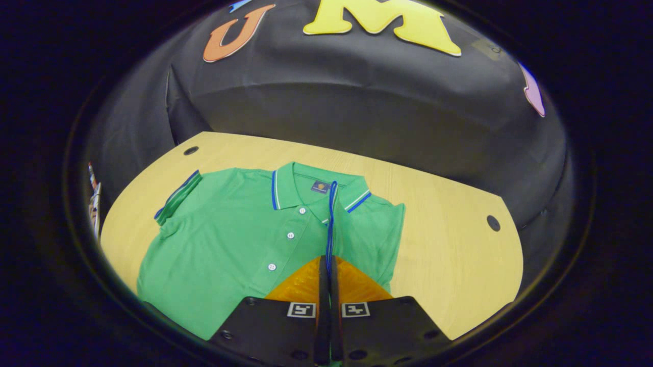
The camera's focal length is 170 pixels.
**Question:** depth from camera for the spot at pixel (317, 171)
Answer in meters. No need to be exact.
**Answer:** Depth: 0.32 meters.

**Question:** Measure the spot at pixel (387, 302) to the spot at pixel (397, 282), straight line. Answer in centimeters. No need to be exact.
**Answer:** It's about 13 centimeters.

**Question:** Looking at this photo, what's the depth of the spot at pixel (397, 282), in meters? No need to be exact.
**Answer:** Approximately 0.16 meters.

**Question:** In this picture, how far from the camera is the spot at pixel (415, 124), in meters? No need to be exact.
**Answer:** 0.29 meters, roughly.

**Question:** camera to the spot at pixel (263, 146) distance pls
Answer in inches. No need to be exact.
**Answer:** About 16 inches from the camera.

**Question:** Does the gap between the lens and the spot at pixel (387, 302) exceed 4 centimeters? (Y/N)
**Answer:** Y

